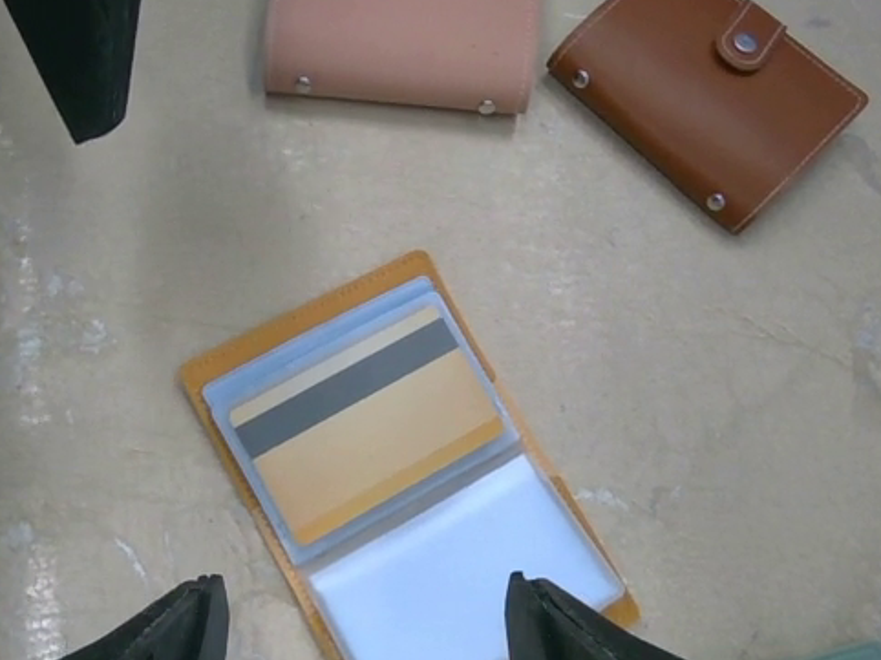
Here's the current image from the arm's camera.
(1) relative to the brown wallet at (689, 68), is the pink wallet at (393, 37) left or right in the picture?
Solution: left
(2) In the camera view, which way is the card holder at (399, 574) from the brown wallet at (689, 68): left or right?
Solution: left
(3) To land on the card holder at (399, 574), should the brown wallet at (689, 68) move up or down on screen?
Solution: down
